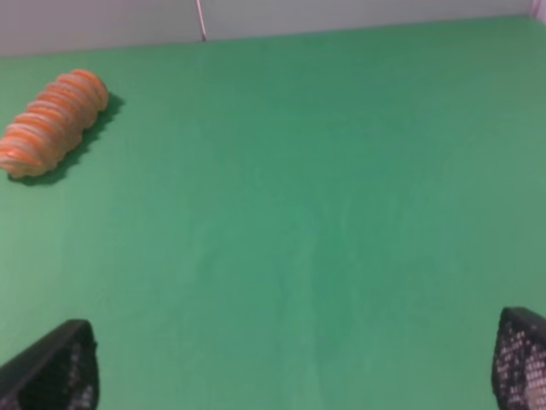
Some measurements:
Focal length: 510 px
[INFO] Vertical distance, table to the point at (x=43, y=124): 1.6 in
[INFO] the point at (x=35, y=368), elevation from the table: 10.4 in
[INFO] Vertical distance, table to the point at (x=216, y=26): 0.8 in
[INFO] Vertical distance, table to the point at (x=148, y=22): 1.3 in
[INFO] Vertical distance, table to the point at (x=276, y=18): 1.0 in
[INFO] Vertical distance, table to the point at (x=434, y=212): 0.0 in
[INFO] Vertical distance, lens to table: 13.5 in
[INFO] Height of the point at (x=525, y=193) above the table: 0.0 in
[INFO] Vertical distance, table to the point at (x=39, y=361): 10.3 in
